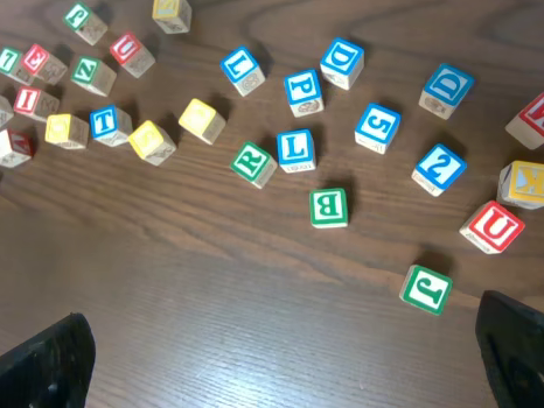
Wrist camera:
> Based on the photo, is the cube at (451, 83) narrow enough to grip with fingers that open to 0.7 inches?
no
> hey, quick one: which side does the cube at (451, 83) need to scoot toward to be centred horizontally in the picture?
left
